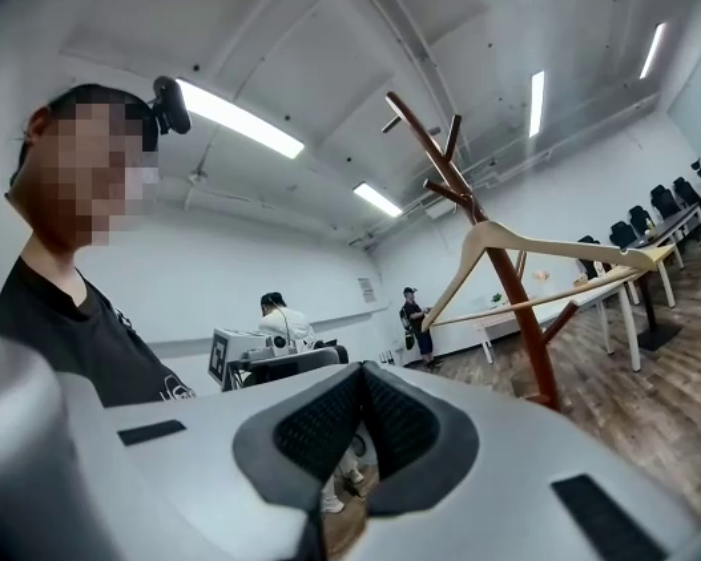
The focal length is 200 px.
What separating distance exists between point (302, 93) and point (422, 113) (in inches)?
62.15

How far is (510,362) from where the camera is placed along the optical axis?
223.1 cm

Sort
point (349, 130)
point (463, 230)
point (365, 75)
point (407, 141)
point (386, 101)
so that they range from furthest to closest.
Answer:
point (463, 230)
point (407, 141)
point (349, 130)
point (386, 101)
point (365, 75)

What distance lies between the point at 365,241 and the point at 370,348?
7.755 ft

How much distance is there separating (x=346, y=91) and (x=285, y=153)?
102.2 cm

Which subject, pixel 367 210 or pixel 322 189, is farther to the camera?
pixel 367 210

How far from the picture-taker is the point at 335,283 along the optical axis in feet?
12.31

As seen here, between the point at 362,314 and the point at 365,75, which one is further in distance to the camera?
the point at 362,314

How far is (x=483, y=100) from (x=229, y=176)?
12.745 feet

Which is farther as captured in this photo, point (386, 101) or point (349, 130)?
point (349, 130)

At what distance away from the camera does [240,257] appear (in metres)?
2.50

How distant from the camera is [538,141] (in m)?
2.30

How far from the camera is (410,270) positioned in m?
4.50

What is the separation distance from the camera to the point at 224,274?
228.0 cm

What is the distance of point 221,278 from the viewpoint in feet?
7.38

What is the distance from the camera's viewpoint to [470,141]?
2809 mm

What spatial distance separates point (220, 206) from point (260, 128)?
145.7cm

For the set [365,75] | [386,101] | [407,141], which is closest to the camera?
[365,75]

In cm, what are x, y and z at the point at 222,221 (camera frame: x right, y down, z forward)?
(-173.5, -76.3, 241.7)

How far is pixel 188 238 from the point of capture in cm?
202.6

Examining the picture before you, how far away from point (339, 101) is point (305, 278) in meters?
2.52

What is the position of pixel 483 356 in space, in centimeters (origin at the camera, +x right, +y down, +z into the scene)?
(223.6, 135.7, 294.7)

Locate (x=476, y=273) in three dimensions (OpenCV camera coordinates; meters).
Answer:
(2.475, -0.108, 3.516)
